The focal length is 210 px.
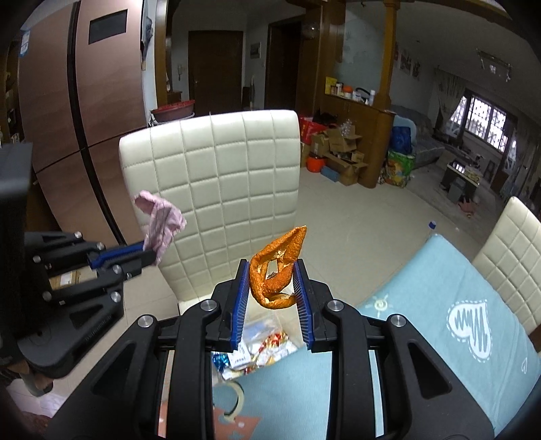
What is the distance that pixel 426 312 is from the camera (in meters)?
0.26

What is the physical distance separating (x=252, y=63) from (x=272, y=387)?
13.662 feet

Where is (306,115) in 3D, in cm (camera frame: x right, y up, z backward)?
(44.7, 125.0, -231.9)

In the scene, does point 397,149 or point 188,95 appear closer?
point 397,149

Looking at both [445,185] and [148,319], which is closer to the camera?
[148,319]

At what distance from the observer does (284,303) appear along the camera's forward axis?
0.347 feet

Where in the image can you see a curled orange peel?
(276,271)

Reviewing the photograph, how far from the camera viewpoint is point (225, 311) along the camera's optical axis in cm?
7.6

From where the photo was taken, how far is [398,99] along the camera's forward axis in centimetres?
287.1

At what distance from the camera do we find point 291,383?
19.5 centimetres

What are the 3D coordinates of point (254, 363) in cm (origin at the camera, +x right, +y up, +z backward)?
(-3.9, -36.0, -42.5)

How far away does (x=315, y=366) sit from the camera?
213 millimetres

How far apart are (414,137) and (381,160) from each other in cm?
73.7

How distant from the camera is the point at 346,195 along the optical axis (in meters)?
1.95

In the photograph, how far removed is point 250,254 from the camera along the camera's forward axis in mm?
582

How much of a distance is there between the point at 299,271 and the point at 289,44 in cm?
368.5

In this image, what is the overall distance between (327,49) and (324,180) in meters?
1.59

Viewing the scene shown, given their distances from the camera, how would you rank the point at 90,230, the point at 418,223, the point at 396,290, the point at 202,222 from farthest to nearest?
the point at 418,223 > the point at 90,230 > the point at 202,222 > the point at 396,290
